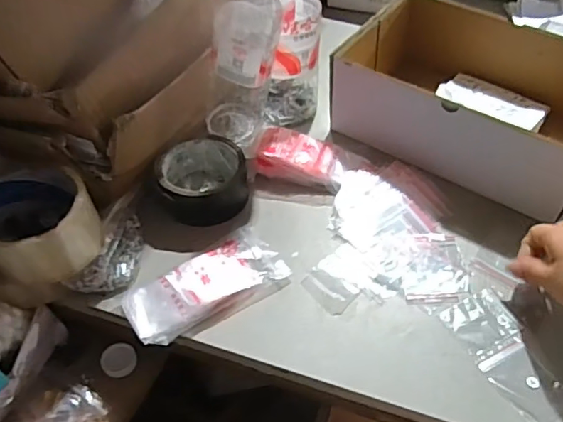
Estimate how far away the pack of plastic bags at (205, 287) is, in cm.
47.7
